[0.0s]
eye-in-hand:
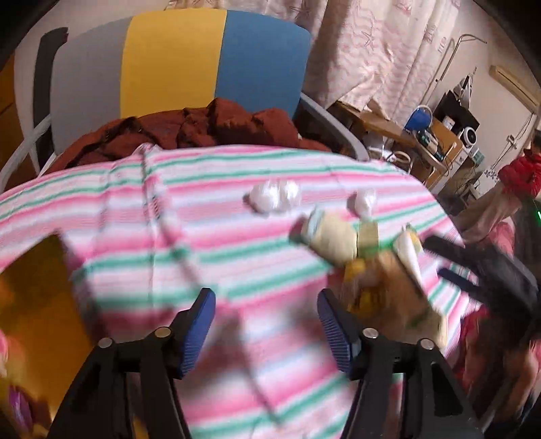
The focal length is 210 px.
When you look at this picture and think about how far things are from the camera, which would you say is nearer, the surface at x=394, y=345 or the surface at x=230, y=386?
The surface at x=394, y=345.
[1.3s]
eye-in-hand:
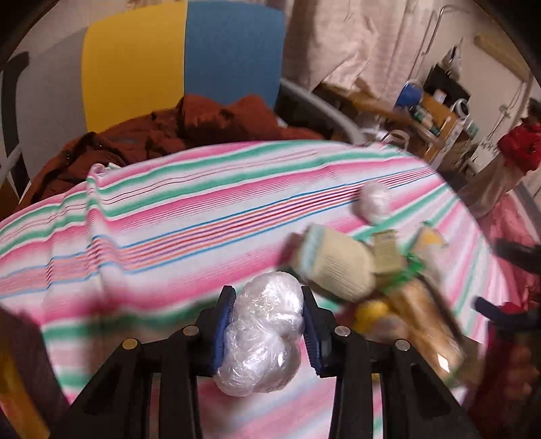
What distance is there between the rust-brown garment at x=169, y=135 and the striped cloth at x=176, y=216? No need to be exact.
381mm.
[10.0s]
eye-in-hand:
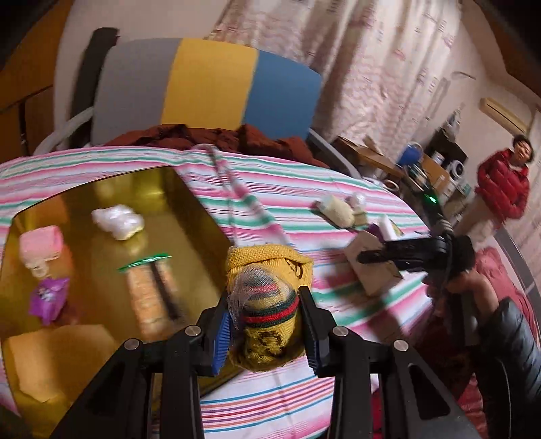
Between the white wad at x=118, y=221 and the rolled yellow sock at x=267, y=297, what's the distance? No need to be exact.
216mm.
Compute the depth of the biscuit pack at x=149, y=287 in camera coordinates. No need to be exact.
171mm.
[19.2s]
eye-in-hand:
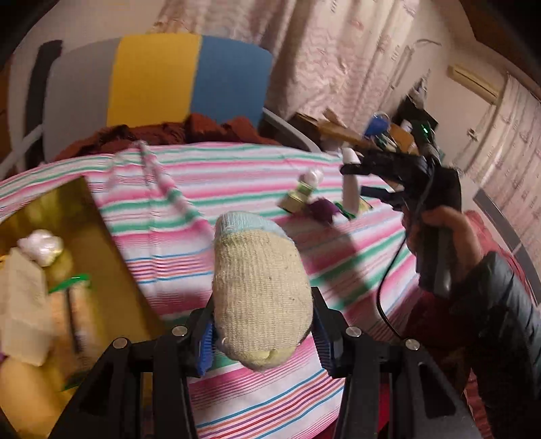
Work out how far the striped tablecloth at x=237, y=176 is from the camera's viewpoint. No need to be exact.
389mm.
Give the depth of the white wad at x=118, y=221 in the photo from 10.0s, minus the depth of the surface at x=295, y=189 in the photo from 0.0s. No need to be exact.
-72mm.
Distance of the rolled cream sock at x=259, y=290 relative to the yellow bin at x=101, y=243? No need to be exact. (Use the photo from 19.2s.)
225mm.
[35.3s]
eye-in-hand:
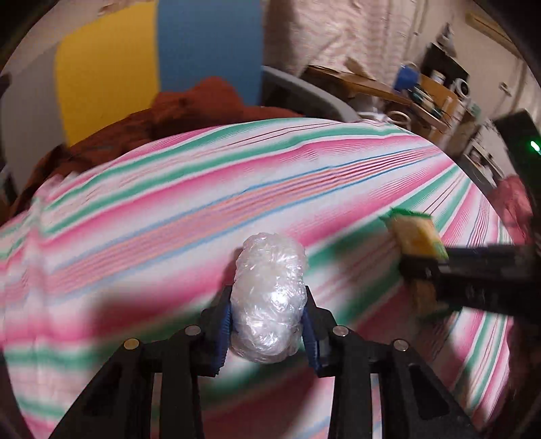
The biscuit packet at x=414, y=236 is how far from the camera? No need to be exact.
152mm.
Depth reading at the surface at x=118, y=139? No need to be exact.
422mm.
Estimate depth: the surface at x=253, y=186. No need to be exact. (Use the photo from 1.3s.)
250mm.
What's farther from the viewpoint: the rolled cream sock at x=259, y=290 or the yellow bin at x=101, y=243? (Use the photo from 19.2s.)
The yellow bin.
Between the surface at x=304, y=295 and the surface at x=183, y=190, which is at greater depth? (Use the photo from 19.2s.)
The surface at x=183, y=190.
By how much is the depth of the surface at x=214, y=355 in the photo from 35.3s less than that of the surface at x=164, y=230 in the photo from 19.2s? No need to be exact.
172mm.
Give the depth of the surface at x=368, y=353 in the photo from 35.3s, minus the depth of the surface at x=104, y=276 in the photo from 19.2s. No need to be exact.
-108mm.
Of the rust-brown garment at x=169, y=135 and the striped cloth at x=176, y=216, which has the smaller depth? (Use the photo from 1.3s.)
The striped cloth.
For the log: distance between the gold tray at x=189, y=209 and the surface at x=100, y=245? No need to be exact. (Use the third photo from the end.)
132mm.
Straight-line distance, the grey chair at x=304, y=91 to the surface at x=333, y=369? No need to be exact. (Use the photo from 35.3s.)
607mm.
